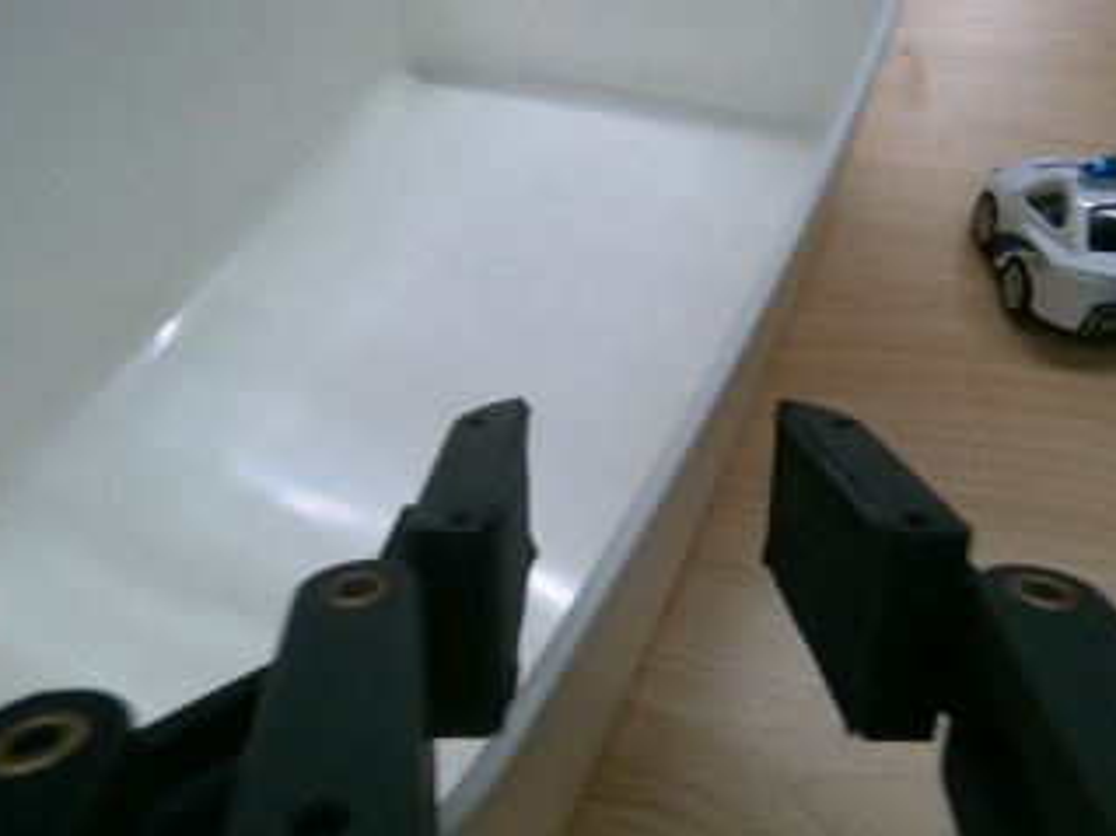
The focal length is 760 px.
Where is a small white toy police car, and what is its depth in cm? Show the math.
Location: (1089, 236)
Edge pixels: (1093, 159), (1093, 334)
Apparent size = 334 − 159 = 175 px
Actual size ≈ 4.3 cm
Depth = focal length × actual size / apparent size = 760 × 4.3 / 175 = 18.7 cm
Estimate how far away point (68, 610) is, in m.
0.190
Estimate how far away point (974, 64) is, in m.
0.278
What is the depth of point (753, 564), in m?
0.179
